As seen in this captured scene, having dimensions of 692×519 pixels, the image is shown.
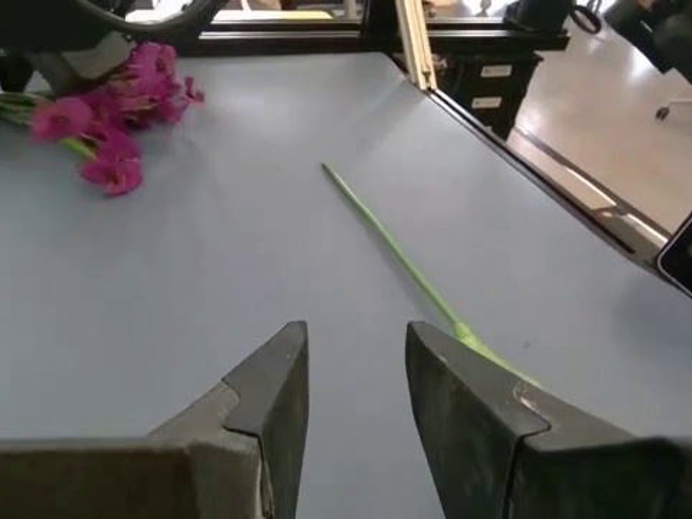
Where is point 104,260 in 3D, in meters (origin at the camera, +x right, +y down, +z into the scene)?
(-0.129, 0.000, 0.241)

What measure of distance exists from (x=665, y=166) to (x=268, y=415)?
3082 mm

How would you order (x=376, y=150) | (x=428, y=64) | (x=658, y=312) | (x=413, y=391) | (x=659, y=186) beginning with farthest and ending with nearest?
(x=659, y=186) > (x=428, y=64) > (x=376, y=150) > (x=658, y=312) > (x=413, y=391)

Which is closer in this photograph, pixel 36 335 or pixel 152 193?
pixel 36 335

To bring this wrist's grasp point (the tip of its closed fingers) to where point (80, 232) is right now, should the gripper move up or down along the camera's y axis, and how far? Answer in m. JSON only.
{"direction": "up", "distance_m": 0.035}

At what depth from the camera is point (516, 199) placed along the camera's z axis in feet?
1.11

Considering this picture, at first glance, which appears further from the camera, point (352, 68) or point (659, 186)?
point (659, 186)

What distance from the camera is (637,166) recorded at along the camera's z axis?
2546 mm

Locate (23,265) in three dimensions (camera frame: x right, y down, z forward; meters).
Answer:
(-0.167, 0.003, 0.229)

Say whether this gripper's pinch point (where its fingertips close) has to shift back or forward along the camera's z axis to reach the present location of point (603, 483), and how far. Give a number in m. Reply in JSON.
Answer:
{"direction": "back", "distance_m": 0.065}

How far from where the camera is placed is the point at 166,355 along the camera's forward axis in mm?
202

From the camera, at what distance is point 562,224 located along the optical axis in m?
0.32

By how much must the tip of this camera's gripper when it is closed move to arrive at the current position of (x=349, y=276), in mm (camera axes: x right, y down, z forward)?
(-1, -11, 146)

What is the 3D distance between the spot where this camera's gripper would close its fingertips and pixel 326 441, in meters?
0.09

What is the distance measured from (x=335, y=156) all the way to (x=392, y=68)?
0.735 feet

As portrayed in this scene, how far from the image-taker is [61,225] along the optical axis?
25.7cm

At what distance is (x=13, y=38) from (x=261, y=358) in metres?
0.24

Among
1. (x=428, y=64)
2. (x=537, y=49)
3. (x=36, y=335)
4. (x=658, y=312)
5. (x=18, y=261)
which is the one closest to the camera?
(x=36, y=335)

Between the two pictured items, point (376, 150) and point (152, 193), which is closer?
point (152, 193)

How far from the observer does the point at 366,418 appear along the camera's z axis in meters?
0.19

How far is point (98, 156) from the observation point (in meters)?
0.28

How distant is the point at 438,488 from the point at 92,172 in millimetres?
279

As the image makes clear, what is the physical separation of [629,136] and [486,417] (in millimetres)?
3323

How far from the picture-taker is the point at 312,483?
0.17 meters

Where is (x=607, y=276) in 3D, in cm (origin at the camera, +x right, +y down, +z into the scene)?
(15.3, 1.0, 28.4)

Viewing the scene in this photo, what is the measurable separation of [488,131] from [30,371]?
38.6 cm

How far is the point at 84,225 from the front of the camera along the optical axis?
0.26m
